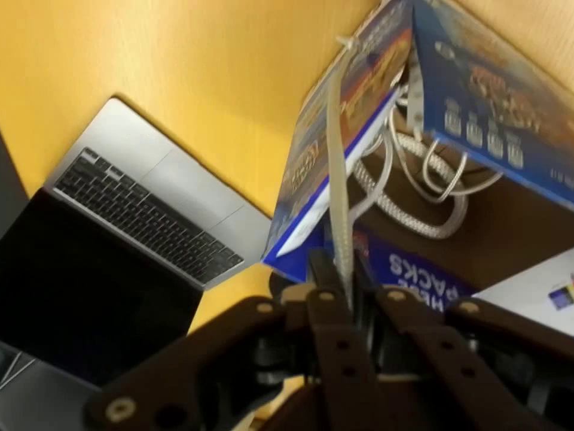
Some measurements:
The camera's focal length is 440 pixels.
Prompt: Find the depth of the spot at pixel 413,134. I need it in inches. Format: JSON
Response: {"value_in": 19}

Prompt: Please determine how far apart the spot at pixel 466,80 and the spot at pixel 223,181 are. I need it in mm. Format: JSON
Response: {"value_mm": 351}

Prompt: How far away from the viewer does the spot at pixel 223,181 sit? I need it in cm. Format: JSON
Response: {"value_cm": 56}

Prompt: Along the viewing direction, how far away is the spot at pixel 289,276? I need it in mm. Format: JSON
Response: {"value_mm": 326}

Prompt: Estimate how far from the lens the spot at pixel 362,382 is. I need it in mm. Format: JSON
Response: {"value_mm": 86}

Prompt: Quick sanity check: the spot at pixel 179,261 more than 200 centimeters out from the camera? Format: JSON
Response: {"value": false}

